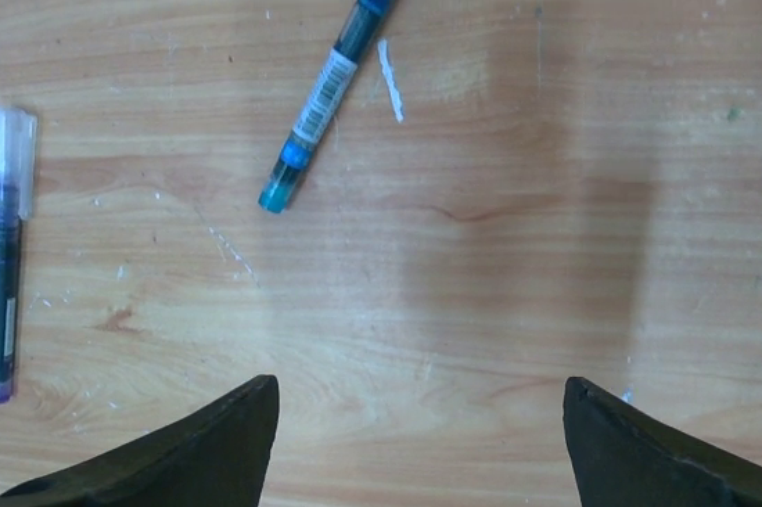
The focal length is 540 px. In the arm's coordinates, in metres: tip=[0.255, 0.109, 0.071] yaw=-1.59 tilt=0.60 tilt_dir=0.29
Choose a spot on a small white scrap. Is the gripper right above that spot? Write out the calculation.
Small white scrap: pixel (383, 43)
Spot straight below the gripper: (438, 324)
Gap right in the picture ≈ -0.019 m
Gap up in the picture ≈ 0.097 m
Picture right, in the arm's axes = (cos(yaw), sin(yaw)) = (cos(-1.59), sin(-1.59)) = (-0.019, -1.000)
Picture up, in the arm's axes = (-sin(yaw), cos(yaw)) = (1.000, -0.019)
Move = gap right · picture right + gap up · picture up = -0.019 · (-0.019, -1.000) + 0.097 · (1.000, -0.019) = (0.097, 0.017) m
Goal = tip + move = (0.255, 0.109) + (0.097, 0.017) = (0.352, 0.126) m
Distance to move = √(0.097² + 0.017²) = 0.098 m
Lined up (within 0.02 m)? 0.098 ≥ 0.02, so no
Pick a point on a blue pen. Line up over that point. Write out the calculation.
Blue pen: pixel (14, 126)
Spot straight below the gripper: (438, 324)
Gap right in the picture ≈ -0.168 m
Gap up in the picture ≈ 0.073 m
Picture right, in the arm's axes = (cos(yaw), sin(yaw)) = (cos(-1.59), sin(-1.59)) = (-0.019, -1.000)
Picture up, in the arm's axes = (-sin(yaw), cos(yaw)) = (1.000, -0.019)
Move = gap right · picture right + gap up · picture up = -0.168 · (-0.019, -1.000) + 0.073 · (1.000, -0.019) = (0.076, 0.167) m
Goal = tip + move = (0.255, 0.109) + (0.076, 0.167) = (0.331, 0.276) m
Distance to move = √(0.076² + 0.167²) = 0.183 m
Lined up to begin with (within 0.02 m)? 0.183 ≥ 0.02, so no
